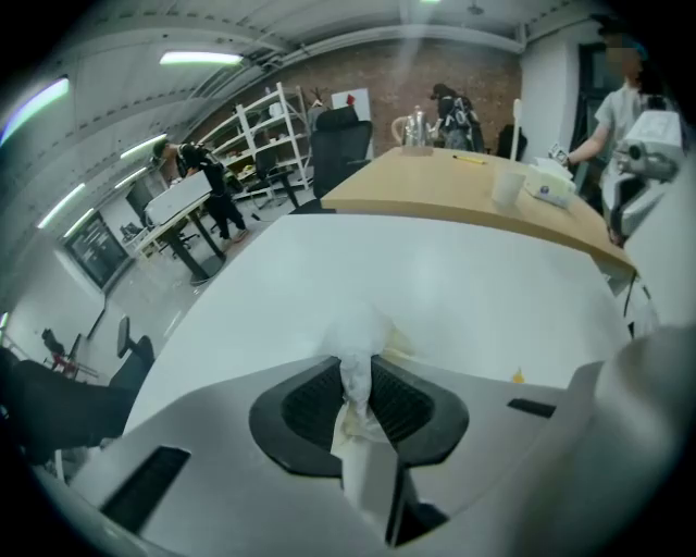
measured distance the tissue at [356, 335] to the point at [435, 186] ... 15.3 inches
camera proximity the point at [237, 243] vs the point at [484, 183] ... the point at [484, 183]
